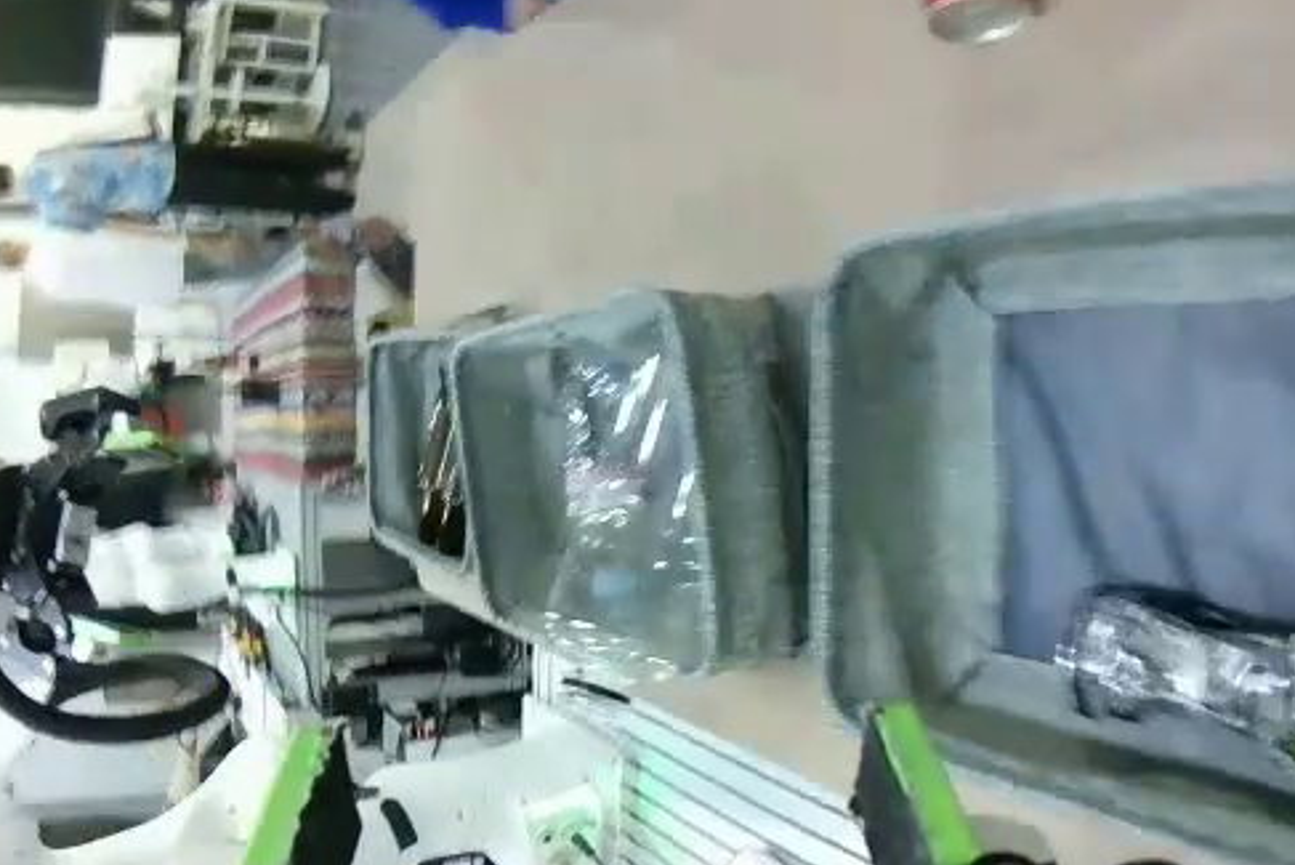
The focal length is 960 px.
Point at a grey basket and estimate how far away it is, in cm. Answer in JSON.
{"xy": [713, 347], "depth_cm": 49.7}
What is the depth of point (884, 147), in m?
0.49
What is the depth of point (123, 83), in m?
4.68
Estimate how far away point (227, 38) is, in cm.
475.8
